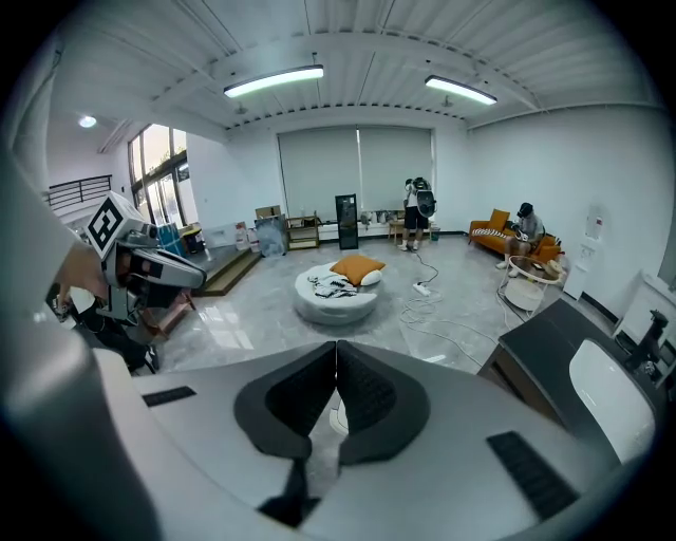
**Question:** From this vantage point, how far off is the point at column 308, row 184? Measure in feet.
**Answer:** 10.7 ft

**Question:** What's the range from the camera to the point at column 276, row 286? Measure in feet.
**Answer:** 6.8 ft

**Question:** Which object has the greater depth, the point at column 333, row 327 or the point at column 317, row 219?
**Answer:** the point at column 317, row 219

